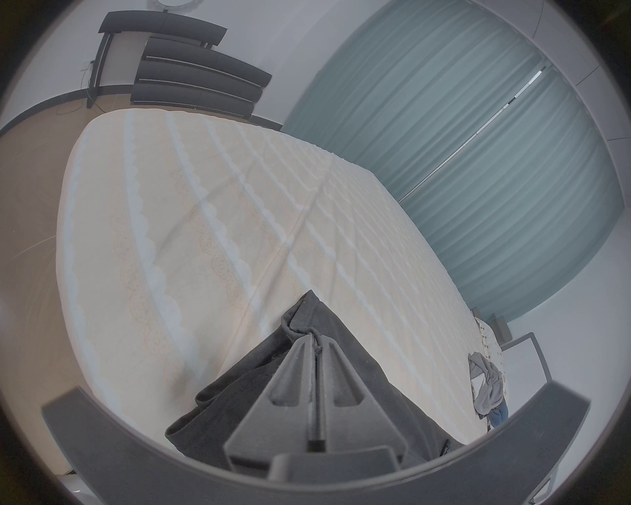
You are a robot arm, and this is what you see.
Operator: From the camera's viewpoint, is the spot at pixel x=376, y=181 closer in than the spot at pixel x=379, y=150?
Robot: yes
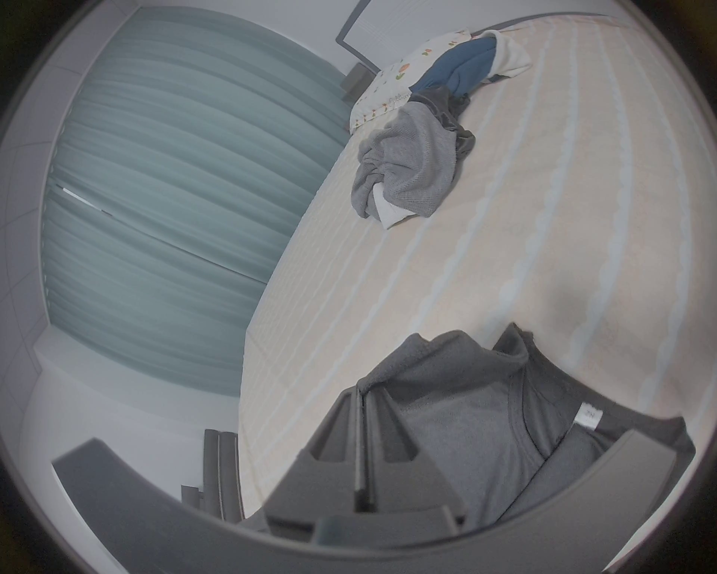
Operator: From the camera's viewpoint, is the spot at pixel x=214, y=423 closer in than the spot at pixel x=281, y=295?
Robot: no
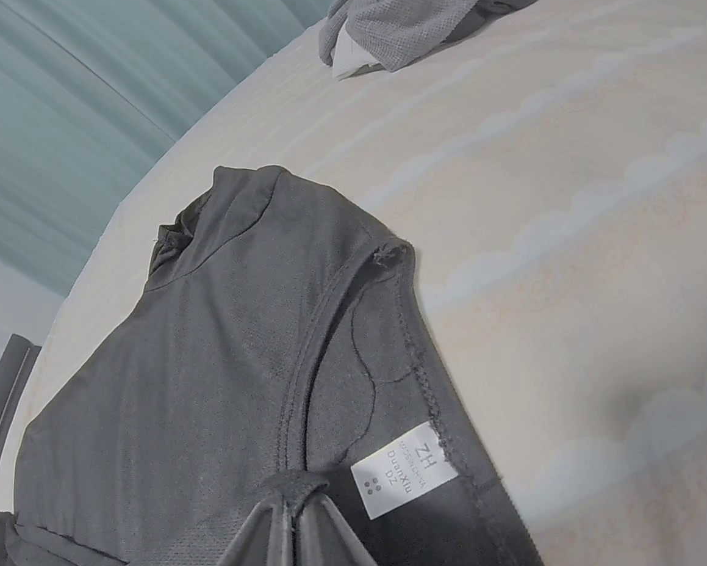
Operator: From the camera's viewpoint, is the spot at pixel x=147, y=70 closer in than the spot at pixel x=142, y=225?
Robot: no
